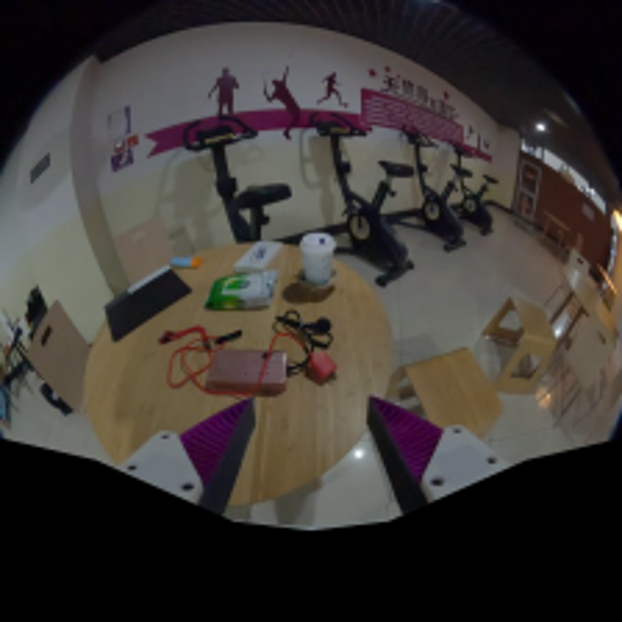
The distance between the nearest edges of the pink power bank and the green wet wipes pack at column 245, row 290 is 176mm.
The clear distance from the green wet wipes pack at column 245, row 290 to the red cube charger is 190mm.
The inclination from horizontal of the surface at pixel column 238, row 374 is 3°.
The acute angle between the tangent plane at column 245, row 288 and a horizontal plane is 4°.
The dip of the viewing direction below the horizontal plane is 42°.
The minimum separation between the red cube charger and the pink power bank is 45mm.
